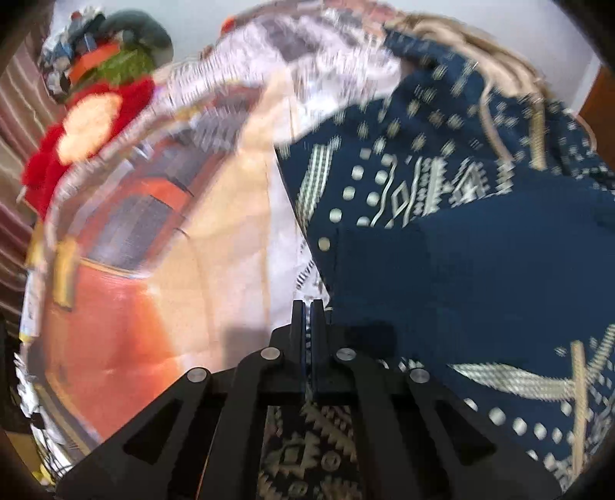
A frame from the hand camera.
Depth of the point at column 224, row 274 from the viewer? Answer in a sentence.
Looking through the camera, the point at column 224, row 274 is about 5.0 in away.

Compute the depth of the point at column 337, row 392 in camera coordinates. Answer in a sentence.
In camera coordinates, the point at column 337, row 392 has a depth of 2.4 in.

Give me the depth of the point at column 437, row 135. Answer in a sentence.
Along the camera's viewing axis, the point at column 437, row 135 is 5.6 in out.

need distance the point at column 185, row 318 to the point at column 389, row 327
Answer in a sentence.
Measured point to point, the point at column 185, row 318 and the point at column 389, row 327 are 4.2 in apart.

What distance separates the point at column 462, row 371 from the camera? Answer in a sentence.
The camera is separated from the point at column 462, row 371 by 3.8 in.

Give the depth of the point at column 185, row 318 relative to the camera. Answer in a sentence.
The z-distance from the camera to the point at column 185, row 318 is 4.3 in.

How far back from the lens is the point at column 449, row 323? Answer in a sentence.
The distance between the lens and the point at column 449, row 323 is 4.0 in.

